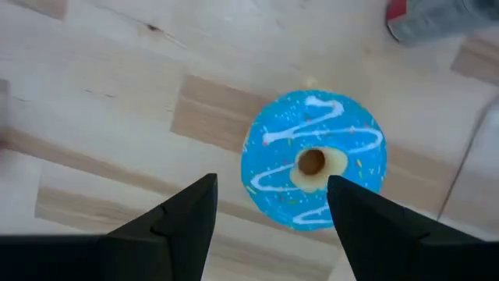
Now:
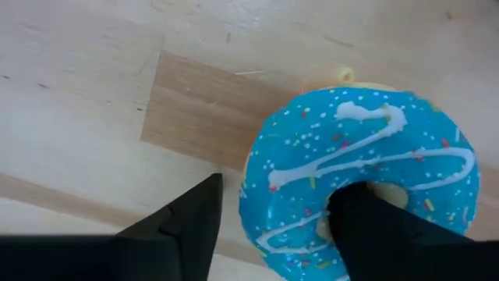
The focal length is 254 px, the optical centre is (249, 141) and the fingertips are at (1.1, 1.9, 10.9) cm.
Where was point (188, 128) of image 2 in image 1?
[202, 123]
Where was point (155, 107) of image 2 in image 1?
[180, 109]
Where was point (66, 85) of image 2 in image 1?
[124, 95]
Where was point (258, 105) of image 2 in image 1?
[249, 108]
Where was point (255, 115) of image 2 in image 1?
[248, 115]
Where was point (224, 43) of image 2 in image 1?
[226, 69]
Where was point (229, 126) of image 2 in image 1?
[231, 122]
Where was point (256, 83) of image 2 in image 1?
[246, 93]
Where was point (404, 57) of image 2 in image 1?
[342, 75]
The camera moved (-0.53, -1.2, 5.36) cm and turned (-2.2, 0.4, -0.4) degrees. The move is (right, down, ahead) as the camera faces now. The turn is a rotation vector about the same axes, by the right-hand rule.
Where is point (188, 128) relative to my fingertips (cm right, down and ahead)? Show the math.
In image 1: (202, 123)
Lens distortion: small
Corrected for the turn = (202, 123) rotated by (2.2, -0.4, 0.4) degrees = (200, 113)
Parallax in y = 113 - 128 = -15 px
Pixels from centre = 113 - 141 = -28 px
Depth = (focal length · move down - pixels from centre · move ahead) / parallax = (254 · (-1.2) - (-28) · 5.36) / (-15) = (-304.8 - (-150.08)) / (-15) = -154.72 / (-15) = 10.3 cm
Right of the camera = (x - centre x) · depth / focal length = (188 - 249) · 10.3 / 254 = -2.5 cm
Down from the camera = (y - centre y) · depth / focal length = (128 - 141) · 10.3 / 254 = -0.5 cm
From the fingertips = (right, down, depth) - fingertips = (-2.5, -0.5, 10.3) - (1.1, 1.9, 10.9) = (-3.6, -2.4, -0.6) cm
Would closing now pinch that exact spot? no
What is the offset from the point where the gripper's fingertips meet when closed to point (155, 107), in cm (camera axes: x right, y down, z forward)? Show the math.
In image 1: (180, 109)
Lens distortion: small
Corrected for the turn = (180, 109) rotated by (2.2, -0.4, 0.4) degrees = (178, 98)
Parallax in x = 178 - 155 = 23 px
Pixels from centre = 178 - 249 = -71 px
Depth = (focal length · move right - pixels from centre · move ahead) / parallax = (254 · (-0.53) - (-71) · 5.36) / 23 = (-134.62 - (-380.56)) / 23 = 245.94 / 23 = 10.7 cm
Right of the camera = (x - centre x) · depth / focal length = (155 - 249) · 10.7 / 254 = -4.0 cm
Down from the camera = (y - centre y) · depth / focal length = (107 - 141) · 10.7 / 254 = -1.4 cm
From the fingertips = (right, down, depth) - fingertips = (-4.0, -1.4, 10.7) - (1.1, 1.9, 10.9) = (-5.1, -3.3, -0.2) cm
Would closing now pinch that exact spot? no
